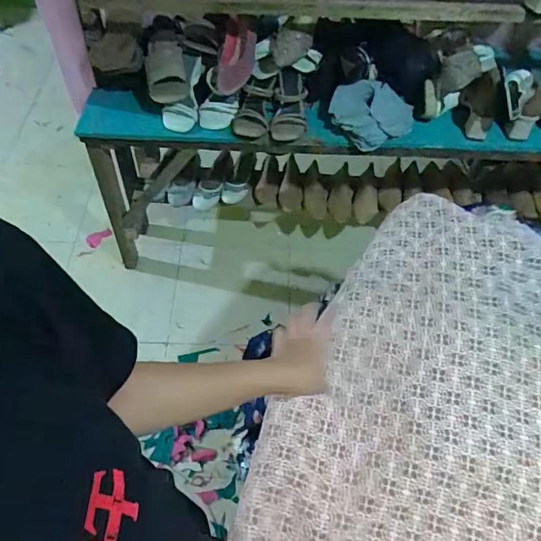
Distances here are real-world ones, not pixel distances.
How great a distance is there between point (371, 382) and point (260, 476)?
19.3 centimetres

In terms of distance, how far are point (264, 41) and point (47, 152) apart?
129.3 centimetres

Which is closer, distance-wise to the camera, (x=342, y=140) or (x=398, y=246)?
(x=398, y=246)

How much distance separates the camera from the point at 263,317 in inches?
59.47

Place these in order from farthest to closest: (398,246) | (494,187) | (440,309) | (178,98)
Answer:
(494,187) → (178,98) → (398,246) → (440,309)

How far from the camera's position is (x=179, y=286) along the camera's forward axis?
5.078 ft

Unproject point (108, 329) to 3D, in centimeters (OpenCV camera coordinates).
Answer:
(-13.2, 4.8, 35.5)

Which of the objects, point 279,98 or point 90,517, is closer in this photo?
point 90,517

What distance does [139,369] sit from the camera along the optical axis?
43.6 centimetres

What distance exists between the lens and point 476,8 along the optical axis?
0.940 m

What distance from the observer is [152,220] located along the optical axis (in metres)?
1.771

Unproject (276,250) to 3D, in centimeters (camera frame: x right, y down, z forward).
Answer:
(2.3, -7.6, 167.7)

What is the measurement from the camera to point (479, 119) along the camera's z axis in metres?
1.061

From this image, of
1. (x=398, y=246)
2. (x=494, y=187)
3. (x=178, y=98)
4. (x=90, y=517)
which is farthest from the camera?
(x=494, y=187)

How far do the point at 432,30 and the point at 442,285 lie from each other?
78.1cm

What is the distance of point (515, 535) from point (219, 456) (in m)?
0.881

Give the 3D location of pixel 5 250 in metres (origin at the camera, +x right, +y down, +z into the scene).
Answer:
(-0.195, -0.015, 0.321)

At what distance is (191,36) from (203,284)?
79.8 cm

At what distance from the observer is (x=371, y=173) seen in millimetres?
1599

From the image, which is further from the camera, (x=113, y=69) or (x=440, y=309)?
(x=113, y=69)

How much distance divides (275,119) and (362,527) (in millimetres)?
893

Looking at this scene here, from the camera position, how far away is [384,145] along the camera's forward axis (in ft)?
3.517

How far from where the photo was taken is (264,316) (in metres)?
1.510
